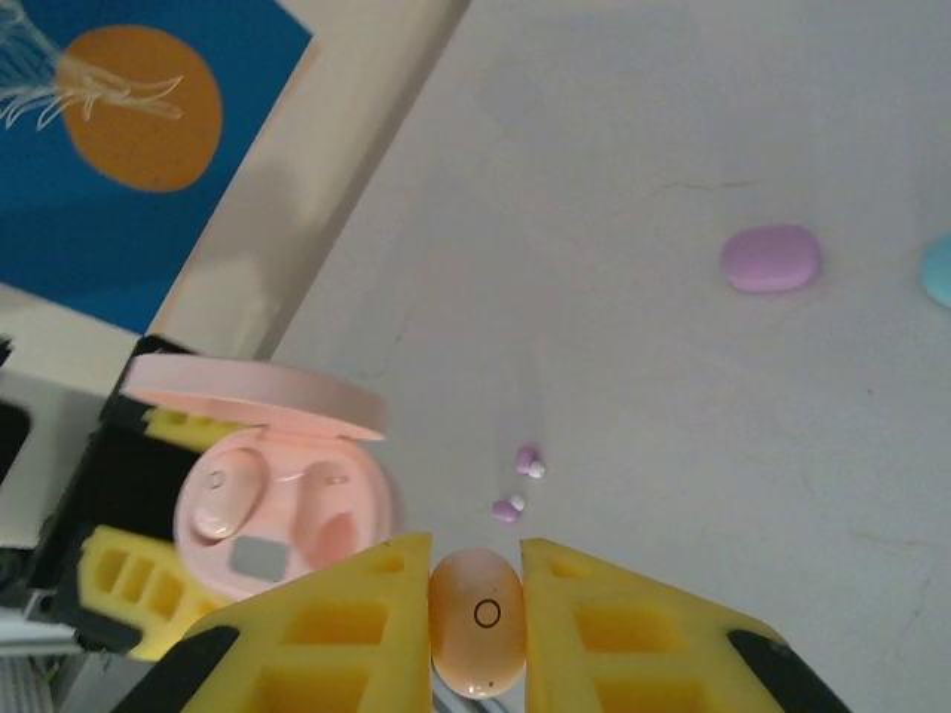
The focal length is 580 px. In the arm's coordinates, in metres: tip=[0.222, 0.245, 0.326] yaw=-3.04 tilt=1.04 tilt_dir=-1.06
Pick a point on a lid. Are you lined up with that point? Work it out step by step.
Lid: pixel (229, 389)
Spot straight below the gripper: (481, 565)
Gap right in the picture ≈ -0.056 m
Gap up in the picture ≈ 0.038 m
Picture right, in the arm's axes = (cos(yaw), sin(yaw)) = (cos(-3.04), sin(-3.04)) = (-0.995, -0.101)
Picture up, in the arm's axes = (-sin(yaw), cos(yaw)) = (0.101, -0.995)
Move = gap right × picture right + gap up × picture up = -0.056 × (-0.995, -0.101) + 0.038 × (0.101, -0.995) = (0.060, -0.032) m
New position = tip + move = (0.222, 0.245) + (0.060, -0.032) = (0.282, 0.213) m
Length of the move = √(0.060² + (-0.032)²) = 0.068 m
Lined up (within 0.02 m)? 0.068 ≥ 0.02, so no
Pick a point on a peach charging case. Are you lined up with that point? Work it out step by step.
Peach charging case: pixel (318, 504)
Spot straight below the gripper: (481, 565)
Gap right in the picture ≈ -0.053 m
Gap up in the picture ≈ 0.018 m
Picture right, in the arm's axes = (cos(yaw), sin(yaw)) = (cos(-3.04), sin(-3.04)) = (-0.995, -0.101)
Picture up, in the arm's axes = (-sin(yaw), cos(yaw)) = (0.101, -0.995)
Move = gap right × picture right + gap up × picture up = -0.053 × (-0.995, -0.101) + 0.018 × (0.101, -0.995) = (0.055, -0.013) m
New position = tip + move = (0.222, 0.245) + (0.055, -0.013) = (0.277, 0.232) m
Length of the move = √(0.055² + (-0.013)²) = 0.057 m
Lined up (within 0.02 m)? 0.057 ≥ 0.02, so no
